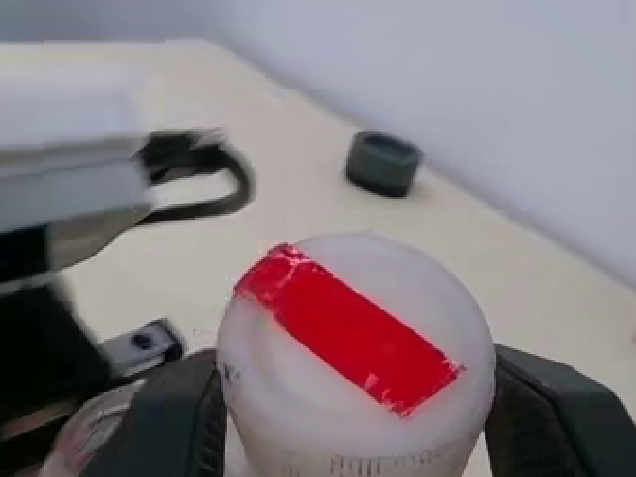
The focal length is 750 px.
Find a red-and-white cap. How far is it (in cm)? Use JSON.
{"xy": [353, 377], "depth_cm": 8.6}
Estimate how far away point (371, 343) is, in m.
0.088
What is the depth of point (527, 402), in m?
0.084
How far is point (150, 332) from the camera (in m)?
0.202
